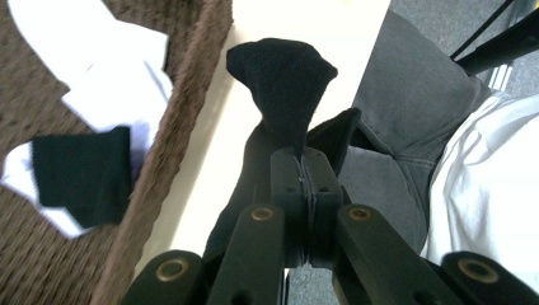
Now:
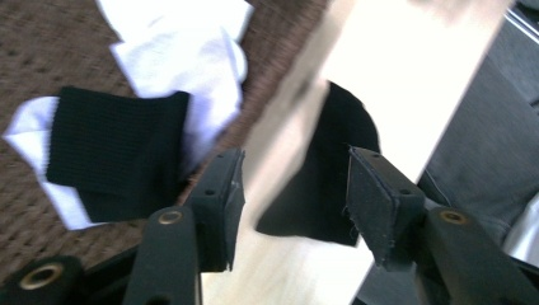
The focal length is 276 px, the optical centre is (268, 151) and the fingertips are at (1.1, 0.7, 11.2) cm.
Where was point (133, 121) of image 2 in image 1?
[92, 152]
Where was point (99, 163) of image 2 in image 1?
[76, 187]
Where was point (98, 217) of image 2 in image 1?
[87, 225]
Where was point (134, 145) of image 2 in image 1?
[97, 169]
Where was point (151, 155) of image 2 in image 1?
[109, 177]
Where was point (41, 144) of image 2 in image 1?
[30, 180]
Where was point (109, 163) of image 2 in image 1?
[84, 185]
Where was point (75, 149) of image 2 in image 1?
[56, 180]
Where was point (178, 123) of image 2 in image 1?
[125, 149]
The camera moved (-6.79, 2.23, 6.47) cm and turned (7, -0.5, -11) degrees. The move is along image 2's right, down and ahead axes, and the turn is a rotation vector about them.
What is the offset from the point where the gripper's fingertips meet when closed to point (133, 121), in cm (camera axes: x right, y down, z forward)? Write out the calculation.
Same point in image 1: (92, 152)
Lens distortion: small
With the camera's turn undone = (92, 152) rotated by (-7, 0.5, 11) degrees = (95, 152)
Parallax in x = 95 - 133 = -38 px
Pixels from centre = 95 - 268 = -173 px
Depth = (focal length * move right - pixels from centre * move ahead) / parallax = (276 * (-6.79) - (-173) * 6.47) / (-38) = (-1874.04 - (-1119.31)) / (-38) = -754.73 / (-38) = 19.9 cm
Right of the camera = (x - centre x) * depth / focal length = (133 - 268) * 19.9 / 276 = -9.7 cm
Down from the camera = (y - centre y) * depth / focal length = (121 - 151) * 19.9 / 276 = -2.2 cm
Offset = (right, down, depth) - fingertips = (-9.7, -2.2, 19.9) - (1.1, 0.7, 11.2) = (-10.8, -2.9, 8.7) cm
Is that point where the fingertips would close? no
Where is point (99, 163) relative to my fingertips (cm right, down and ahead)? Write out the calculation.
Same point in image 1: (76, 187)
Lens distortion: small
With the camera's turn undone = (76, 187) rotated by (-7, 0.5, 11) degrees = (70, 184)
Parallax in x = 70 - 99 = -29 px
Pixels from centre = 70 - 268 = -198 px
Depth = (focal length * move right - pixels from centre * move ahead) / parallax = (276 * (-6.79) - (-198) * 6.47) / (-29) = (-1874.04 - (-1281.06)) / (-29) = -592.98 / (-29) = 20.4 cm
Right of the camera = (x - centre x) * depth / focal length = (99 - 268) * 20.4 / 276 = -12.5 cm
Down from the camera = (y - centre y) * depth / focal length = (163 - 151) * 20.4 / 276 = 0.9 cm
Offset = (right, down, depth) - fingertips = (-12.5, 0.9, 20.4) - (1.1, 0.7, 11.2) = (-13.6, 0.2, 9.2) cm
Is that point where the fingertips would close? no
